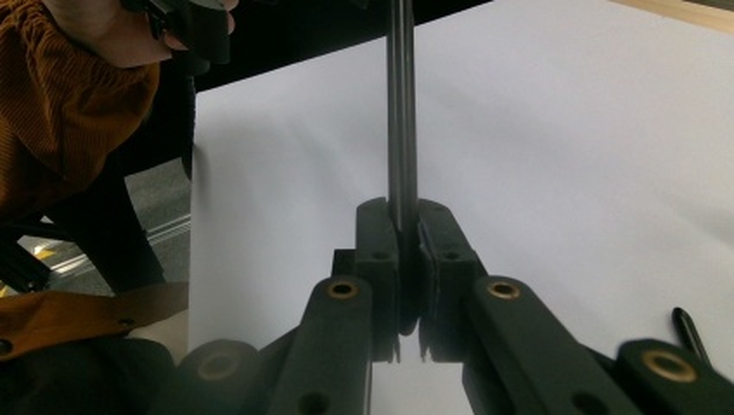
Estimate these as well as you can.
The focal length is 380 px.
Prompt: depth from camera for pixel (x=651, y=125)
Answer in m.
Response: About 0.274m.

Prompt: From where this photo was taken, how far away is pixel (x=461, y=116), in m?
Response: About 0.328m.

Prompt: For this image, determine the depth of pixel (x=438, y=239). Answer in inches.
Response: About 3.4in.

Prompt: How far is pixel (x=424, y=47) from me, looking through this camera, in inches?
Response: About 17.6in.

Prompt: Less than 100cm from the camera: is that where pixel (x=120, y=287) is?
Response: Yes.

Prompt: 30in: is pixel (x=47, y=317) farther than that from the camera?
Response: No.

